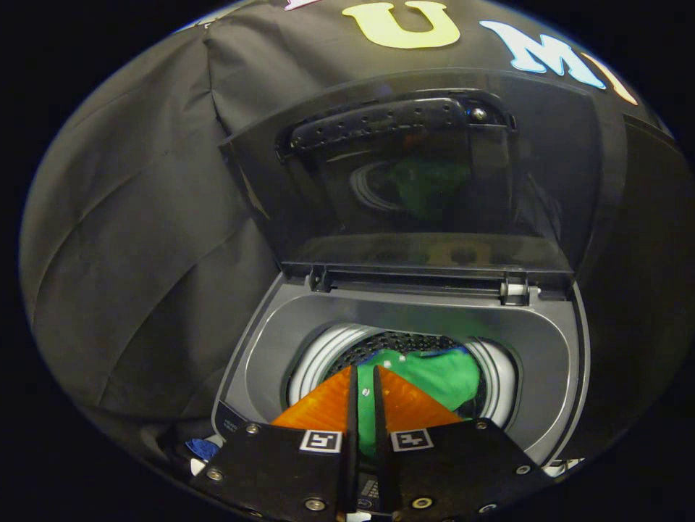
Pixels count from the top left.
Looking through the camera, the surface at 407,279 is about 0.290 m away.
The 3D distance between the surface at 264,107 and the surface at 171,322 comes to 0.691 m.
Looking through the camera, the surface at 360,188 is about 0.227 m away.
